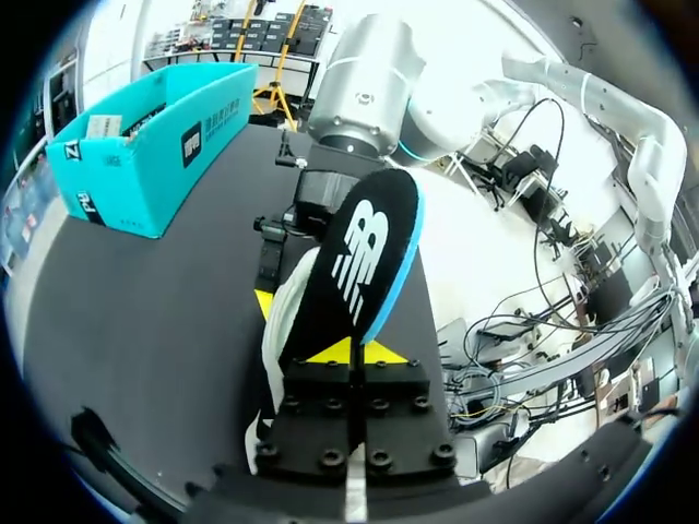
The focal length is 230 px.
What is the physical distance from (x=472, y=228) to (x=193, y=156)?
7.733 ft

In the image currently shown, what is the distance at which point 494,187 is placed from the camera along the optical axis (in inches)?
110.09

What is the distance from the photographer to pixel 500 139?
2.613 m

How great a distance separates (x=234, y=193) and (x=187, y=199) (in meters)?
0.082

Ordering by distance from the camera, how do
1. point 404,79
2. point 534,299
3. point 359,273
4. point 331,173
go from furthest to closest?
point 534,299, point 404,79, point 331,173, point 359,273

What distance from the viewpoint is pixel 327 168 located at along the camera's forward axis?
187 millimetres

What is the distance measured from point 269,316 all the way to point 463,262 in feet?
6.016

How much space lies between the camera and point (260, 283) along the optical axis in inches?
8.36

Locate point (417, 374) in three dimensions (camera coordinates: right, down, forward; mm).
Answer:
(23, 47, 78)

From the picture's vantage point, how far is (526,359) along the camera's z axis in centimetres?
135.2

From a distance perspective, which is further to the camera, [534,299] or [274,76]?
[274,76]

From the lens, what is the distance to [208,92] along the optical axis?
0.223m

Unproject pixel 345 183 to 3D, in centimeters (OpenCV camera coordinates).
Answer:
(-0.8, -4.6, 14.5)

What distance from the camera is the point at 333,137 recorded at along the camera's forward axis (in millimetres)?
192

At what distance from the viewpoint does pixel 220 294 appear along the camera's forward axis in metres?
0.231

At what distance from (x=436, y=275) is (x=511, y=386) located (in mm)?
960

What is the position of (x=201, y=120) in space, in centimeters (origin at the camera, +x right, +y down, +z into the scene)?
(-23.8, -20.4, 24.5)

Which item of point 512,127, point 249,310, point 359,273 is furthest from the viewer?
point 512,127

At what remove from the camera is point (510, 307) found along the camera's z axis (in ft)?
5.513

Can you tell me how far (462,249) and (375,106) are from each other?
1.907 metres

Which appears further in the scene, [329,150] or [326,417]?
[329,150]

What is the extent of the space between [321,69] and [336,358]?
303.0cm
